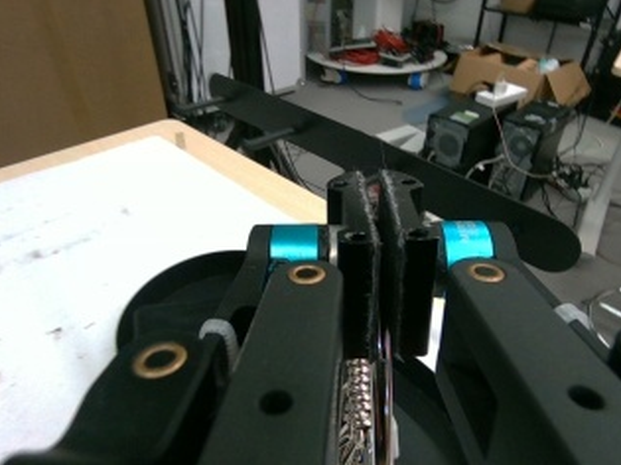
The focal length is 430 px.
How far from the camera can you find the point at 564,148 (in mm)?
2001

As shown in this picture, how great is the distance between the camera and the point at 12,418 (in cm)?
30.8

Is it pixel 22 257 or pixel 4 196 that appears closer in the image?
pixel 22 257

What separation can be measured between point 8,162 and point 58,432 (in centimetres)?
179.6

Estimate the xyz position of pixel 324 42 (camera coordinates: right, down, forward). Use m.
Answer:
(0.098, -1.295, 2.905)

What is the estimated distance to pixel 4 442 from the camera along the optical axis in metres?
0.294

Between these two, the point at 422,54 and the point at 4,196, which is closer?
the point at 4,196

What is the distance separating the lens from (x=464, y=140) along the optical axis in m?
1.455

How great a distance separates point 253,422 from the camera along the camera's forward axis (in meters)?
0.048

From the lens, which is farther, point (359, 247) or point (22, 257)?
point (22, 257)

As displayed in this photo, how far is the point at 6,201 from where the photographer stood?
1.748ft

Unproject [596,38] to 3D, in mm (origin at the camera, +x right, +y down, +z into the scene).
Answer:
(1759, -1197, 2509)

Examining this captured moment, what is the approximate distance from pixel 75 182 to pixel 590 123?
265.0 cm

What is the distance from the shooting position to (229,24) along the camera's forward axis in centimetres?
134.3

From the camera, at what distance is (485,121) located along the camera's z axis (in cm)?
148.2

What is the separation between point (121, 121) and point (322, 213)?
1693 millimetres

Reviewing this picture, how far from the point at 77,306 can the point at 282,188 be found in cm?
27.5

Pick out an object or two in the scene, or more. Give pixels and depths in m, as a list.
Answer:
- crossbar [432,164]: 0.196 m
